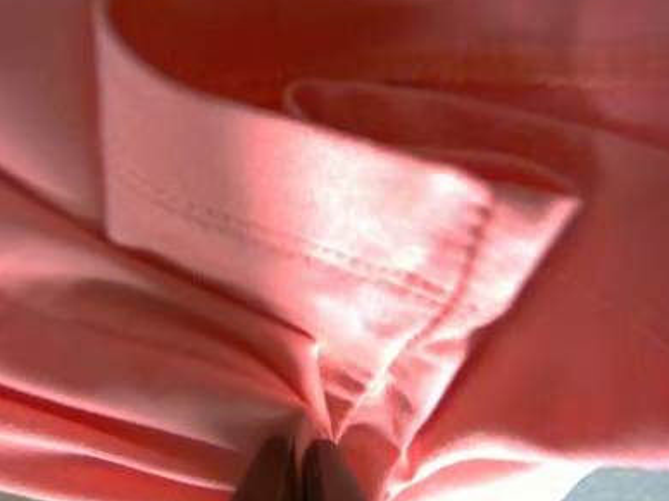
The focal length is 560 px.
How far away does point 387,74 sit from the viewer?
4.43 inches

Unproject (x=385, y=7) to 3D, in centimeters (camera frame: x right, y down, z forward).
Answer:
(0.9, -4.5, 10.6)

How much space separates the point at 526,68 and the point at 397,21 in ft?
0.086

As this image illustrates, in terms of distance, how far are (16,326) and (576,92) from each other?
0.145 metres

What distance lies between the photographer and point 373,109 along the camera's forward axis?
0.112 meters

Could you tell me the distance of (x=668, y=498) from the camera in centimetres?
19.3

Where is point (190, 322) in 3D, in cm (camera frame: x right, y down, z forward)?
(-3.7, 1.8, 14.0)

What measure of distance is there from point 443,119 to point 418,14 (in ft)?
0.066

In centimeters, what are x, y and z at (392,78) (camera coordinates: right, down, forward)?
(1.1, -3.4, 11.2)

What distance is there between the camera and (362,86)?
4.41 inches

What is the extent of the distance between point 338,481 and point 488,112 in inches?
2.95

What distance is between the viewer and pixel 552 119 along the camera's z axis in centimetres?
11.2

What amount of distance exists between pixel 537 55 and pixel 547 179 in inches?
0.95

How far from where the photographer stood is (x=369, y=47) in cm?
11.0

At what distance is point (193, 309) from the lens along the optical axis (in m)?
0.139

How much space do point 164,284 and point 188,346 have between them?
18mm

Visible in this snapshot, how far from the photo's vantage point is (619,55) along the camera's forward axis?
10.7 centimetres

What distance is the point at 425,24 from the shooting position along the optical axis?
0.107m
